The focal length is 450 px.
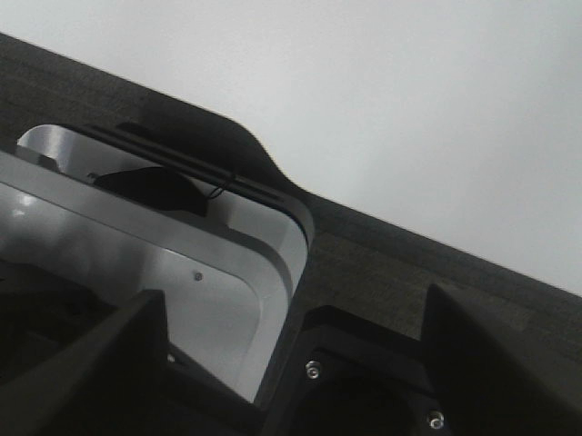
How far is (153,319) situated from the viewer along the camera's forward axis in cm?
10.8

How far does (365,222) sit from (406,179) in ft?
2.90

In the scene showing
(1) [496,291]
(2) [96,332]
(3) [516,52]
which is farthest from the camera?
(1) [496,291]

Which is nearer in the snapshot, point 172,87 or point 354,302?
point 172,87

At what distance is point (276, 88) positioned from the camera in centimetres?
25.9

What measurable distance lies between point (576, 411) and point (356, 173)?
20.0cm

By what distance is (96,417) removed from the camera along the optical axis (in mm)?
80

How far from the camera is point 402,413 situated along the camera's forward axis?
9.52 inches

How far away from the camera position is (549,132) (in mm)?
238

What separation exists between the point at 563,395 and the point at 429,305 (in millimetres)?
45

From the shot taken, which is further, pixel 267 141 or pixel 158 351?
pixel 267 141

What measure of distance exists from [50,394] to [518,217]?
0.791 ft

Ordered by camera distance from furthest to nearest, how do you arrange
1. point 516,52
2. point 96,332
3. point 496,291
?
point 496,291, point 516,52, point 96,332

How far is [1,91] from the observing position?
1.25 metres

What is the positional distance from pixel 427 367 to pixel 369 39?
0.601 ft

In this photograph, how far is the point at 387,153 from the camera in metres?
0.25

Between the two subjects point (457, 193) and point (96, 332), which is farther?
point (457, 193)

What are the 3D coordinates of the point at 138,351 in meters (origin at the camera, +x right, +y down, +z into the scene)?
(-0.033, 0.032, 0.099)

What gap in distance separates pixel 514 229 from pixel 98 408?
0.762 ft

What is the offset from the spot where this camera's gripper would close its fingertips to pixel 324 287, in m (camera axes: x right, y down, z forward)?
(0.086, 0.191, 1.066)

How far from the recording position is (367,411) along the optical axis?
0.772 ft

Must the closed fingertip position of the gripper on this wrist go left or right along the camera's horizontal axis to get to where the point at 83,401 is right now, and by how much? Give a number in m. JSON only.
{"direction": "left", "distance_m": 0.034}

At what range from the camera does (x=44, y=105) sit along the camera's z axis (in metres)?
1.24

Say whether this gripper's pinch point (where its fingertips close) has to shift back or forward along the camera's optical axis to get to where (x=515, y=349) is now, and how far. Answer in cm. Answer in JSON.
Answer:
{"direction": "back", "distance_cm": 3.5}

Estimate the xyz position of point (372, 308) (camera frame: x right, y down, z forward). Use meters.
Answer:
(0.210, 0.274, 1.178)

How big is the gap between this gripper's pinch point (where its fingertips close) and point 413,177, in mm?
157

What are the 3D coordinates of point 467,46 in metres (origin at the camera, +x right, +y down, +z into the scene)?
(0.091, -0.080, 0.236)
